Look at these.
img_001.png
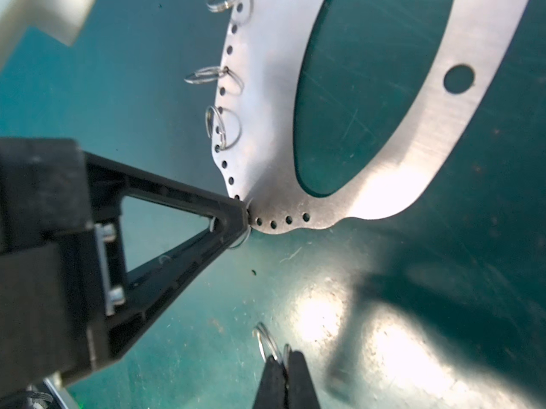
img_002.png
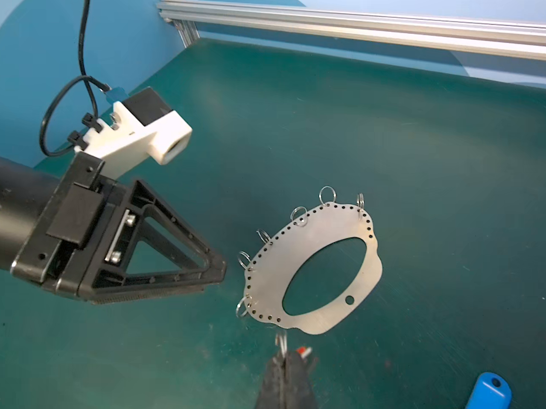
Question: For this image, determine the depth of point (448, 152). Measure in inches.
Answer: About 14.6 inches.

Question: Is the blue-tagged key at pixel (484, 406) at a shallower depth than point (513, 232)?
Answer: Yes.

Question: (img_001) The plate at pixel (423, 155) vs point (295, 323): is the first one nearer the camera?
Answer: Yes.

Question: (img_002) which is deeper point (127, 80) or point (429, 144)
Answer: Point (127, 80).

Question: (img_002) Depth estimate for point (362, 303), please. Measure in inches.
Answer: About 11.3 inches.

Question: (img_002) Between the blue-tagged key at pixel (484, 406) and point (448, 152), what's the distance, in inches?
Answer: About 10.5 inches.

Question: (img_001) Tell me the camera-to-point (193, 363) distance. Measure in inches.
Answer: About 7.6 inches.

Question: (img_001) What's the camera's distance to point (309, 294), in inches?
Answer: About 5.3 inches.

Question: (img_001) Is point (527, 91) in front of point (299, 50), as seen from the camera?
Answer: Yes.

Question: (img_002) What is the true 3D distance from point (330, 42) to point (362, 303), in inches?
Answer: About 18.7 inches.

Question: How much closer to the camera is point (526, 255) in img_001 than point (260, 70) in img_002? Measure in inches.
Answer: 19.9 inches.

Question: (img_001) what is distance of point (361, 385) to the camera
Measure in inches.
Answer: About 4.8 inches.

